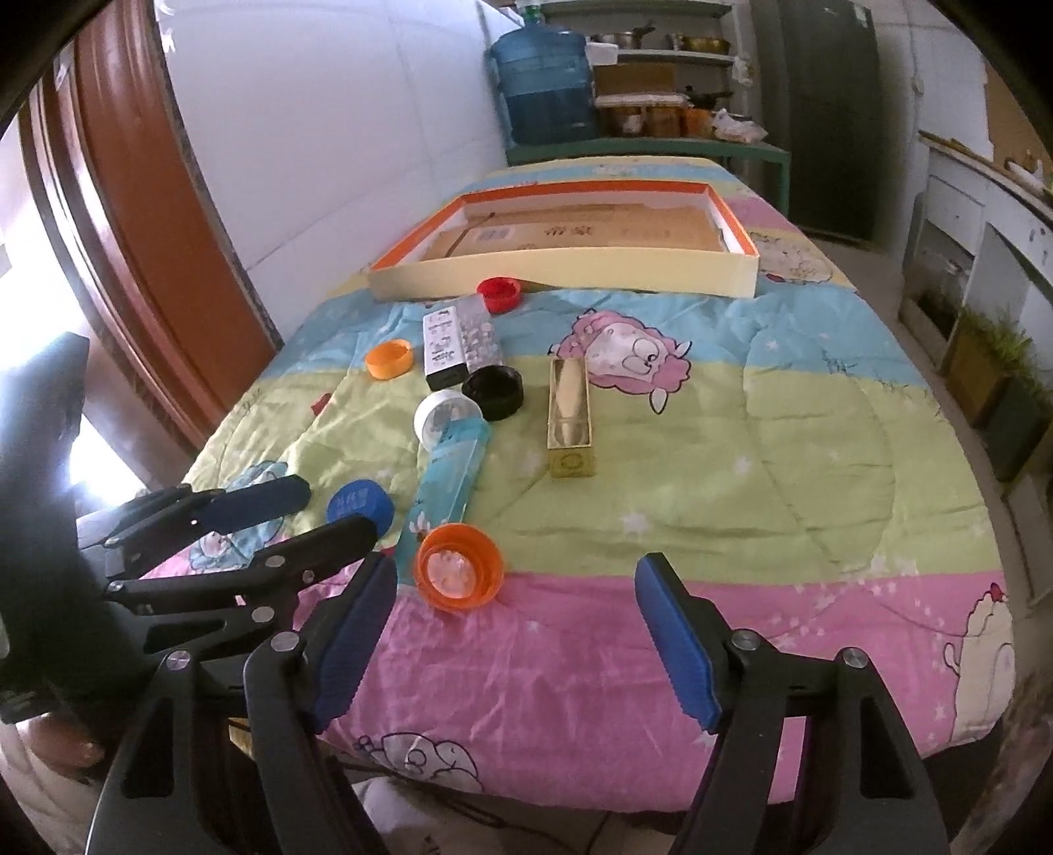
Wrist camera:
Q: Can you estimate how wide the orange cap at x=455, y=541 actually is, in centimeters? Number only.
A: 3.0
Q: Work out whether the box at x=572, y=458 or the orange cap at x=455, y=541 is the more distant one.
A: box
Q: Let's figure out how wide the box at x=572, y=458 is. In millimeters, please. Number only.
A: 17
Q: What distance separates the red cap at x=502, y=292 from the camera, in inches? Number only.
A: 10.9
